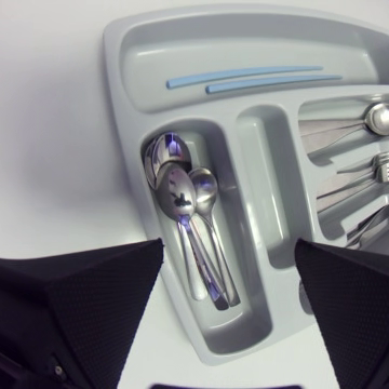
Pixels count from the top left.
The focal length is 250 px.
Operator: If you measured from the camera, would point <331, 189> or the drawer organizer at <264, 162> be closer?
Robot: the drawer organizer at <264, 162>
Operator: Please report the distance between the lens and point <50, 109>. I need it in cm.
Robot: 16.3cm
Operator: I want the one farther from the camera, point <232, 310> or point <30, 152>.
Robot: point <232, 310>
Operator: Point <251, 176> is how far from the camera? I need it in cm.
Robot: 19.8cm
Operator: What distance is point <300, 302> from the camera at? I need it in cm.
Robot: 18.3cm
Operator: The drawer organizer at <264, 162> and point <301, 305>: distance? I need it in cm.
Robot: 12.9cm
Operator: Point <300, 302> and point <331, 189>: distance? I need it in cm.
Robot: 12.3cm
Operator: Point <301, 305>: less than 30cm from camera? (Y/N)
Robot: Y
